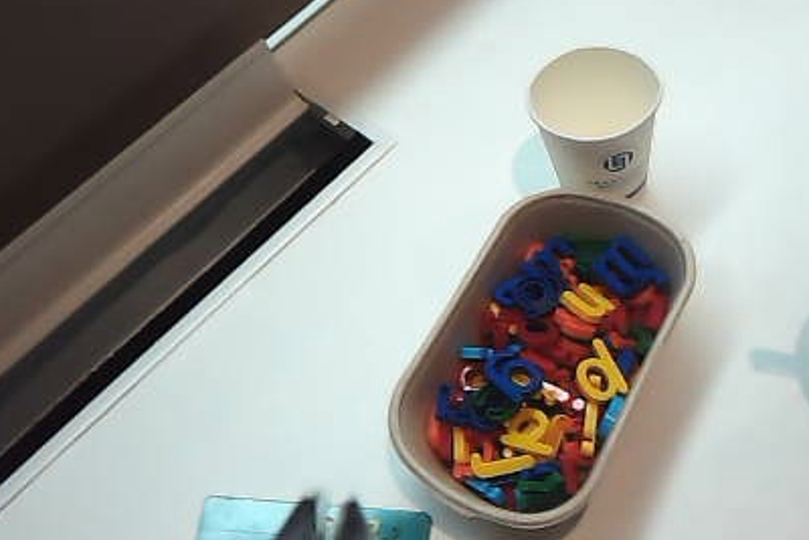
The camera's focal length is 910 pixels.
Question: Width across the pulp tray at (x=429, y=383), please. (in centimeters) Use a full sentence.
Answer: The true width of the pulp tray at (x=429, y=383) is 10.7cm.

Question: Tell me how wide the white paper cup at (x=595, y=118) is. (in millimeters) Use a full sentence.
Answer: Edge to edge, the white paper cup at (x=595, y=118) spans 70mm.

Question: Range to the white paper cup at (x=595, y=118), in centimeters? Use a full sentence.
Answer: In this image, the depth of the white paper cup at (x=595, y=118) is roughly 53.4cm.

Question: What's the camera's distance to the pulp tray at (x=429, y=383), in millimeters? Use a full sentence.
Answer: The pulp tray at (x=429, y=383) lies at roughly 488mm from the camera.

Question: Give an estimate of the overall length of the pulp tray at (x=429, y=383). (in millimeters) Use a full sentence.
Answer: From one end to the other, the pulp tray at (x=429, y=383) is roughly 196mm.

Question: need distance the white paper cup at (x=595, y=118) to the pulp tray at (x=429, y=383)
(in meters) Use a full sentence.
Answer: The actual distance between the white paper cup at (x=595, y=118) and the pulp tray at (x=429, y=383) is close to 0.180m.

